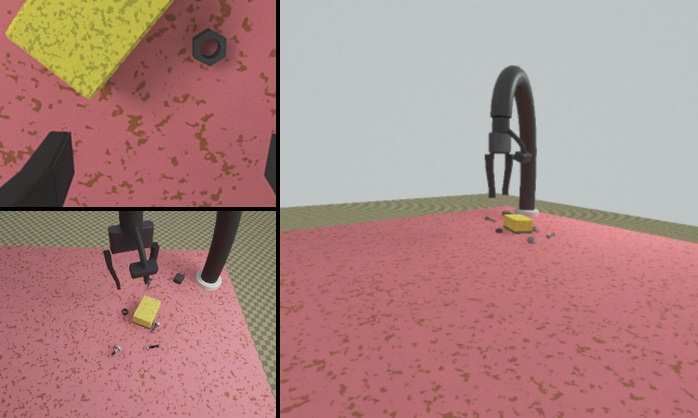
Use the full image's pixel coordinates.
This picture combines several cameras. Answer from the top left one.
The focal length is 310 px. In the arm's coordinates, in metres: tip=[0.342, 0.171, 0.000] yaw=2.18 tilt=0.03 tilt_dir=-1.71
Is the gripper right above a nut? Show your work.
Nut: pixel (216, 54)
Where the gripper would land: (161, 79)
Offset right in the picture: about 0.033 m
Offset up in the picture: about 0.018 m
Picture right, in the arm's axes = (cos(yaw), sin(yaw)) = (cos(2.18), sin(2.18)) = (-0.572, 0.820)
Picture up, in the arm's axes = (-sin(yaw), cos(yaw)) = (-0.820, -0.572)
Move = offset right * picture right + offset up * picture up = 0.033 * (-0.572, 0.820) + 0.018 * (-0.820, -0.572) = (-0.034, 0.017) m
New position = tip + move = (0.342, 0.171) + (-0.034, 0.017) = (0.308, 0.188) m
Length of the move = sqrt((-0.034)^2 + 0.017^2) = 0.038 m
Lined up (within 0.02 m)? 0.038 >= 0.02, so no
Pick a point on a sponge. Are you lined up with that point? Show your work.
Sponge: pixel (99, 1)
Where the gripper would land: (161, 79)
Offset right in the picture: about -0.033 m
Offset up in the picture: about 0.051 m
Picture right, in the arm's axes = (cos(yaw), sin(yaw)) = (cos(2.18), sin(2.18)) = (-0.572, 0.820)
Picture up, in the arm's axes = (-sin(yaw), cos(yaw)) = (-0.820, -0.572)
Move = offset right * picture right + offset up * picture up = -0.033 * (-0.572, 0.820) + 0.051 * (-0.820, -0.572) = (-0.023, -0.056) m
New position = tip + move = (0.342, 0.171) + (-0.023, -0.056) = (0.319, 0.115) m
Length of the move = sqrt((-0.023)^2 + (-0.056)^2) = 0.061 m
Lined up (within 0.02 m)? 0.061 >= 0.02, so no
